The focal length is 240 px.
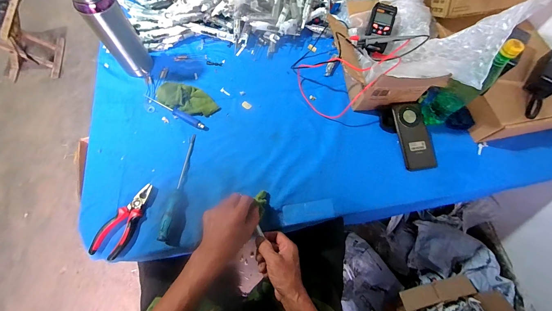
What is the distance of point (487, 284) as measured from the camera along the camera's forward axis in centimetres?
83.3

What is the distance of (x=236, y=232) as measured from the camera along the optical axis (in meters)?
0.421

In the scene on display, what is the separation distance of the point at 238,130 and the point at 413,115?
433mm

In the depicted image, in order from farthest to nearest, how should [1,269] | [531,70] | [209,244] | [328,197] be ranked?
[1,269]
[531,70]
[328,197]
[209,244]

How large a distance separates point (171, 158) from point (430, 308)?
100.0cm

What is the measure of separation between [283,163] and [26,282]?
124.8 centimetres

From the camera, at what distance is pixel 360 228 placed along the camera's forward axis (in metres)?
1.128

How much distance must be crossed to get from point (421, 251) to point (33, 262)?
1.644 metres

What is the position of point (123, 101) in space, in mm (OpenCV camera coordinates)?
(-393, -139, 609)

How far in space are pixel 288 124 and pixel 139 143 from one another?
0.368 metres

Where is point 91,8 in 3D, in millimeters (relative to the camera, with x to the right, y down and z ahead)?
(-375, -298, 480)

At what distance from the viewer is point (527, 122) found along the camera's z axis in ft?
1.756

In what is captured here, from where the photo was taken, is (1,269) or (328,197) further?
(1,269)

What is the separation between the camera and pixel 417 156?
0.566 metres

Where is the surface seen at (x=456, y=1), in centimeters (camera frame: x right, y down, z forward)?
(44.4, -37.7, 57.9)

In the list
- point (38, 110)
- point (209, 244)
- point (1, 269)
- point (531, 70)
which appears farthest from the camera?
point (38, 110)

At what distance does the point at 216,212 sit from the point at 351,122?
1.303 ft

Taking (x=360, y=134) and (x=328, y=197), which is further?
(x=360, y=134)

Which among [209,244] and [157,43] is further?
[157,43]

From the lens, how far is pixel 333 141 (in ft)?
1.920

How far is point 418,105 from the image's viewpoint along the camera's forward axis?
0.591 meters

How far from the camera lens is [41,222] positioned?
109.3cm

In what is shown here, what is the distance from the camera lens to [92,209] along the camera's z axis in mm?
513
